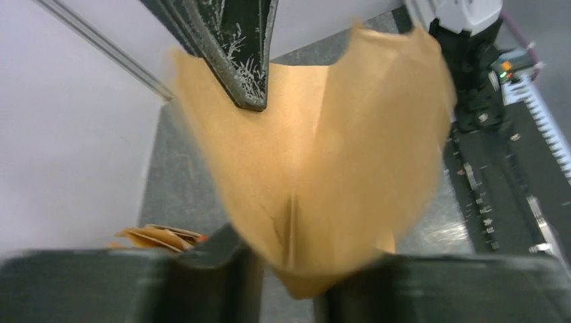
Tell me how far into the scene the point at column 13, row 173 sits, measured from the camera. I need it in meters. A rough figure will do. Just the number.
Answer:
0.54
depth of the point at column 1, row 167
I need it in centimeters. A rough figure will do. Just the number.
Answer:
52
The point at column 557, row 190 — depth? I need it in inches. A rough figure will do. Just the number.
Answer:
15
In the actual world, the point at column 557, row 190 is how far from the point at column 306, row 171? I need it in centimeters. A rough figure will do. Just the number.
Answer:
45
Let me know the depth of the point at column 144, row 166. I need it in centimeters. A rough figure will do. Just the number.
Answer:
81
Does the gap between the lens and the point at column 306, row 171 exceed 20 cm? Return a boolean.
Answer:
False
